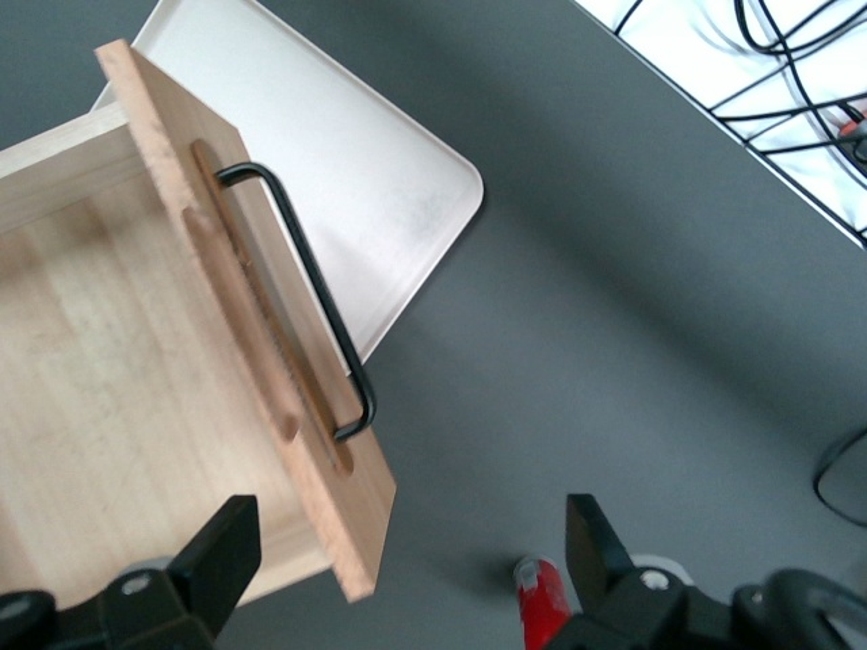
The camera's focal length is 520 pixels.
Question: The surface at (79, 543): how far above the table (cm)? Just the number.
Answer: 21.4

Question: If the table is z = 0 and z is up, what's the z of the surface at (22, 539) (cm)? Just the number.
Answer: 21.6

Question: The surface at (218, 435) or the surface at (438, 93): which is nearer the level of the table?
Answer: surface at (438, 93)

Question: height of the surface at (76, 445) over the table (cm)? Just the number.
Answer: 21.1

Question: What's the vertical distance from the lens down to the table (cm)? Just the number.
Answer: 55.2

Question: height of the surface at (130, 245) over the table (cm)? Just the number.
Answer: 20.4

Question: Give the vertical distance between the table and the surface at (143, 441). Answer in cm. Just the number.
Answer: 20.9

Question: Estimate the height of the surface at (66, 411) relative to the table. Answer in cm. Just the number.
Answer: 21.0

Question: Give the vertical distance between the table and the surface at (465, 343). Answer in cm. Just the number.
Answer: 0.0

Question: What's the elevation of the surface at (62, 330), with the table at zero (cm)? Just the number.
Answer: 20.9

